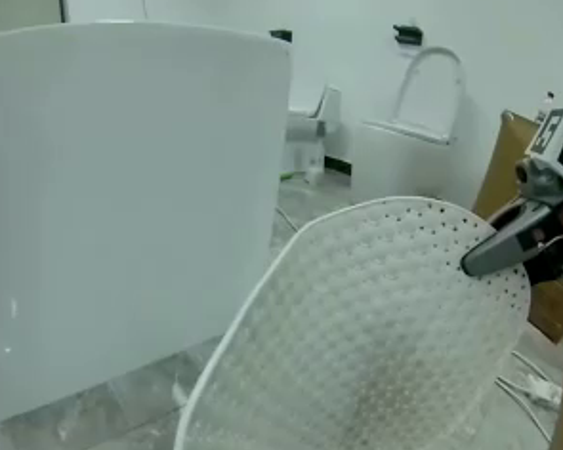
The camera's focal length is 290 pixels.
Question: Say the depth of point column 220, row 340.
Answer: 0.609 m.

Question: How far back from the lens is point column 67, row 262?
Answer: 0.320 m.

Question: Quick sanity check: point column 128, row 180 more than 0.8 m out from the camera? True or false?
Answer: False.

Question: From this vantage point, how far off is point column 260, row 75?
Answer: 0.461 m.

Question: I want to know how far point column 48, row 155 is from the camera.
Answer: 0.273 m.

